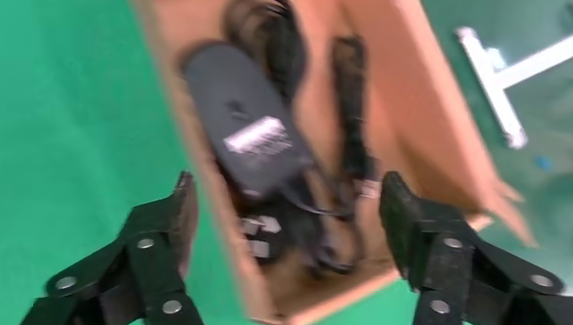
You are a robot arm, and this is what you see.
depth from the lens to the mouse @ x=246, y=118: 10.3 inches.
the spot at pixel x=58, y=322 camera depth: 3.2 inches.
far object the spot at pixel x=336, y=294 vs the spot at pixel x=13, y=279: The spot at pixel x=336, y=294.
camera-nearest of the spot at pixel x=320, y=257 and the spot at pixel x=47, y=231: The spot at pixel x=47, y=231.
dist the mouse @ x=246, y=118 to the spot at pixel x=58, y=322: 7.5 inches.
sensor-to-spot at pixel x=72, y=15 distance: 10.7 inches.
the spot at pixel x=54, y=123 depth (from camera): 9.8 inches.
